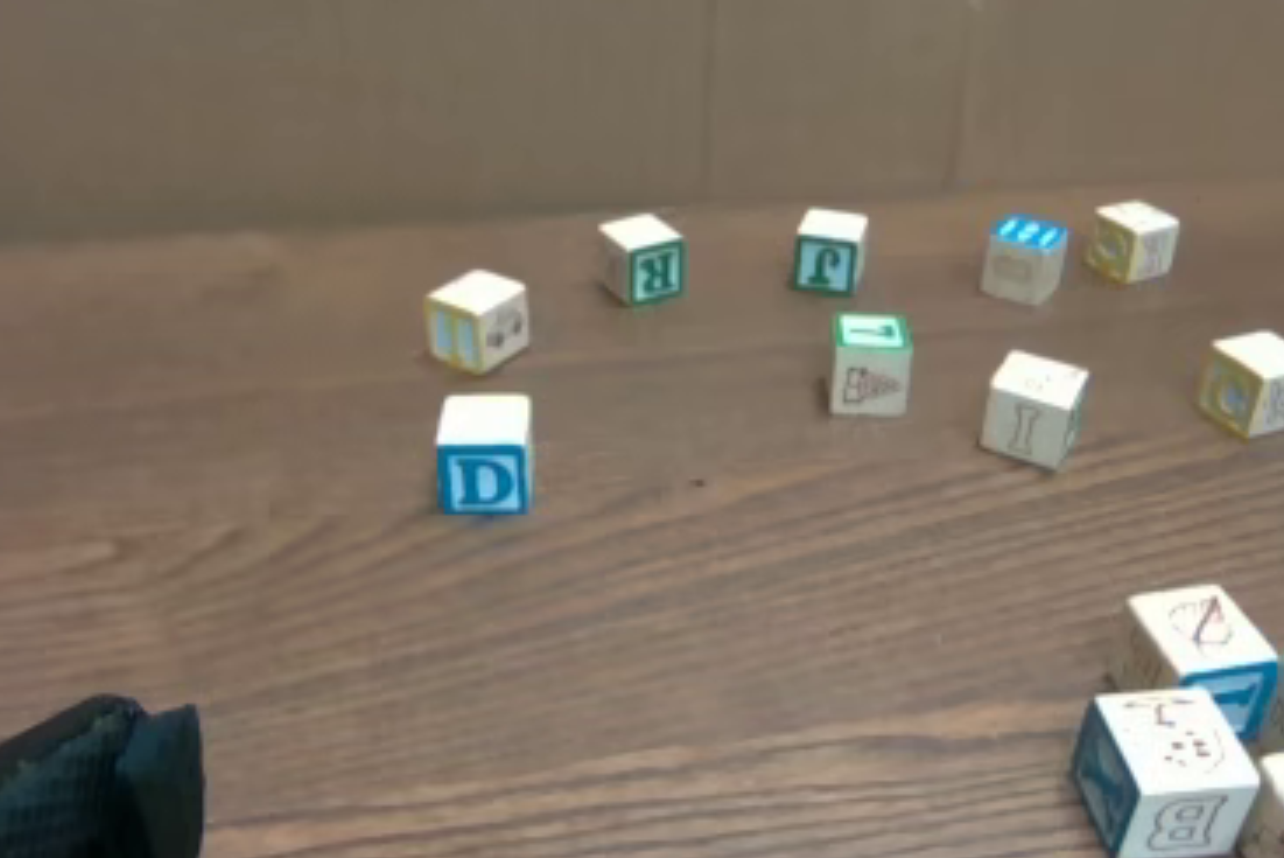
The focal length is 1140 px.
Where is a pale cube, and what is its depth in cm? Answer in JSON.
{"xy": [1040, 390], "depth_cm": 41.8}
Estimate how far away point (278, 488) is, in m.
0.399
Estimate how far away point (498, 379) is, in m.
0.469
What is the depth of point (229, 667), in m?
0.326
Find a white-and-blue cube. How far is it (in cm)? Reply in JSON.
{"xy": [488, 460], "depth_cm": 37.9}
